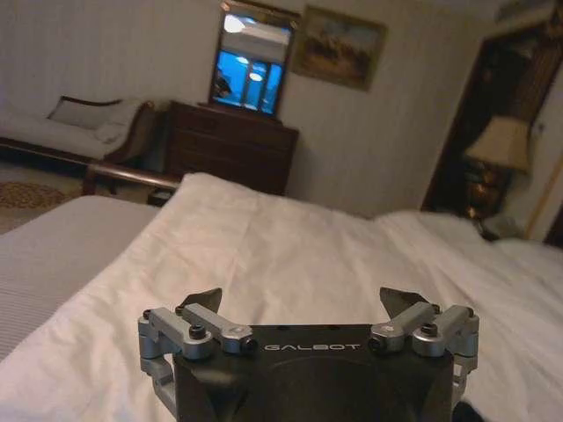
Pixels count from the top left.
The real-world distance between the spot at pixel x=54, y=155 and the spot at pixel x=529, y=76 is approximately 381.4 cm.
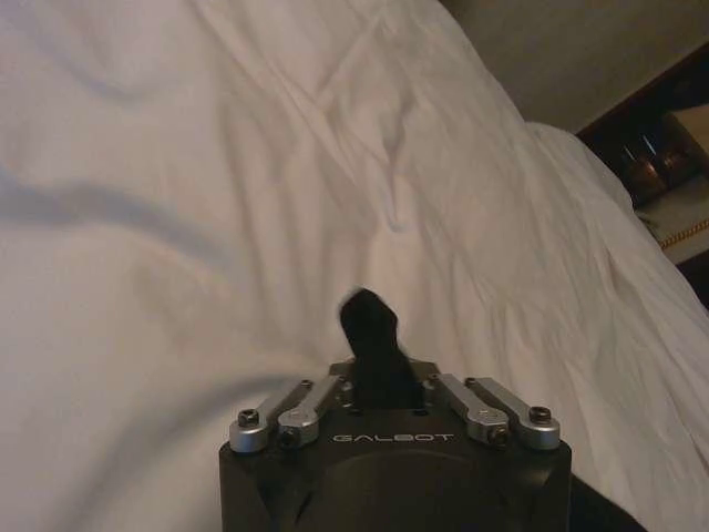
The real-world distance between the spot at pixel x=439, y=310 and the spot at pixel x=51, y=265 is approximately 23.0 cm.
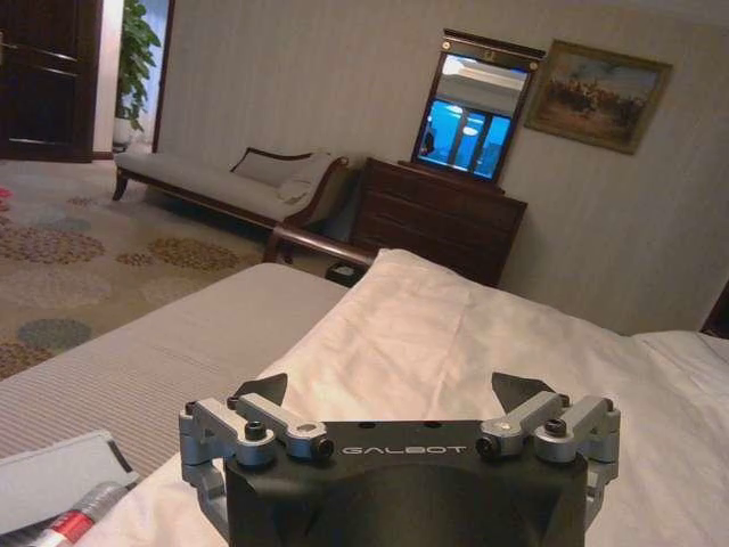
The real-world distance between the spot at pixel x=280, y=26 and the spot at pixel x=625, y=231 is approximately 315.1 cm.
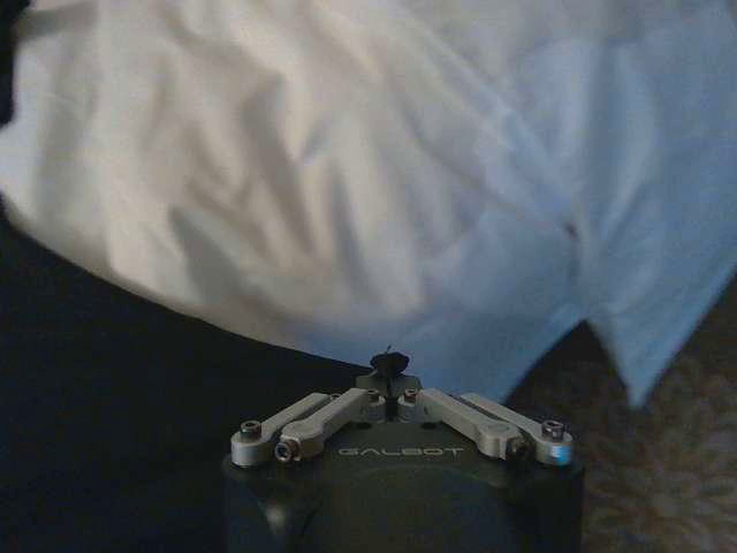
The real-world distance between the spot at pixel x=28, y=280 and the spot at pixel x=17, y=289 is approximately 0.8 cm.
